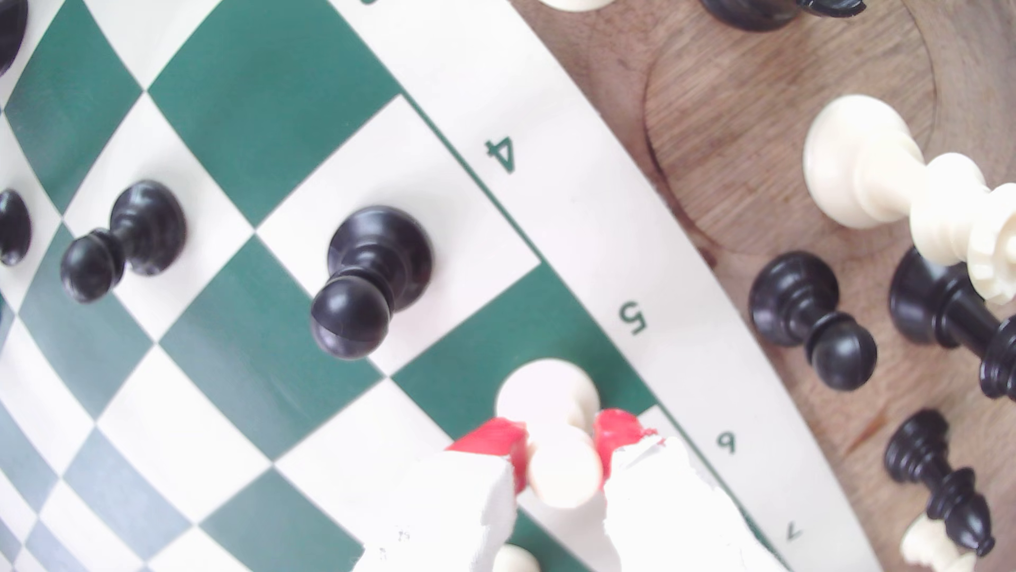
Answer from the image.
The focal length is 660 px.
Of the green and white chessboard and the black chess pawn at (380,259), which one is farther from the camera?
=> The green and white chessboard.
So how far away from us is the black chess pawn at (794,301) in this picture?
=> ~10.7 cm.
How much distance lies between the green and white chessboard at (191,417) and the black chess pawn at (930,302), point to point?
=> ~15.5 cm.
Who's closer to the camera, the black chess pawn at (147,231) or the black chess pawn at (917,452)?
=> The black chess pawn at (147,231).
